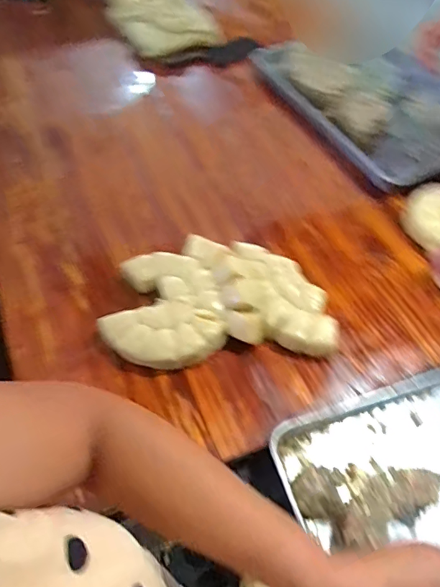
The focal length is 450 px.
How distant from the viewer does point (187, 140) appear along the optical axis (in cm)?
113.8

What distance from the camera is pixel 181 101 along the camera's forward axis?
118.9 centimetres

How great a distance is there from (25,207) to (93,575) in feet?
2.74

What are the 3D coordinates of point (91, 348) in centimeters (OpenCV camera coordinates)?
(-21.2, 9.1, 75.2)

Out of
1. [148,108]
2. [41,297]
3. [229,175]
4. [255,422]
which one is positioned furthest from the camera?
[148,108]

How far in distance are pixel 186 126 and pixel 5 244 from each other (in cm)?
56.0

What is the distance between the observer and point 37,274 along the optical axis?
33.35 inches

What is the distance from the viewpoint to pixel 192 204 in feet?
3.23

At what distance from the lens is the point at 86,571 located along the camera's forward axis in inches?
9.79

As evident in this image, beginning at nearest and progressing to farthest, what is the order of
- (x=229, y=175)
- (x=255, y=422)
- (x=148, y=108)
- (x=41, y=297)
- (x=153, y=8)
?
1. (x=255, y=422)
2. (x=41, y=297)
3. (x=229, y=175)
4. (x=148, y=108)
5. (x=153, y=8)

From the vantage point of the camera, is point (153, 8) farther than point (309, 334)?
Yes

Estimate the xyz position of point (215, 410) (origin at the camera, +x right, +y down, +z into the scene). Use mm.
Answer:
(-7, 183, 711)

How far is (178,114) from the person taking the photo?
117.9 cm

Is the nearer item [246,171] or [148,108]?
[246,171]

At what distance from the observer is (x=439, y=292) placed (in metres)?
0.84

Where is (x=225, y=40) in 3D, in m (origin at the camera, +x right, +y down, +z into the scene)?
(0.016, -0.745, 1.340)

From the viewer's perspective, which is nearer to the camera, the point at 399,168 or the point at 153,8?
the point at 399,168

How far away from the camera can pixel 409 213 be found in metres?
0.92

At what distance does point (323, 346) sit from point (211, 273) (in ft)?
0.75

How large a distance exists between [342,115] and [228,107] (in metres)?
0.29

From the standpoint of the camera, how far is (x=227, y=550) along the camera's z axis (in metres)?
0.32

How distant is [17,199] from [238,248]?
48.5 cm

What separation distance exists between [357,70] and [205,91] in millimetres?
407
